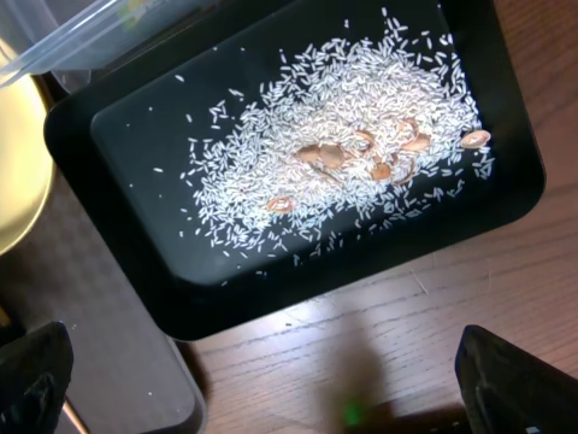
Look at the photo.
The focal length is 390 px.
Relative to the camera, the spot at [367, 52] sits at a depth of 0.25 m.
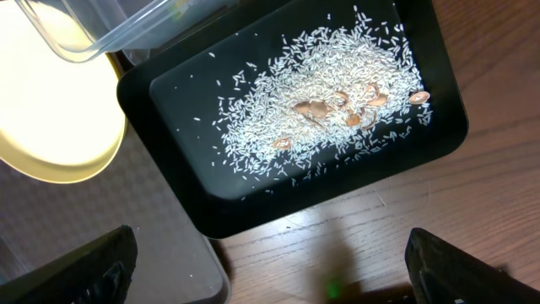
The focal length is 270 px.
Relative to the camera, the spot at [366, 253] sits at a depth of 0.32 m.
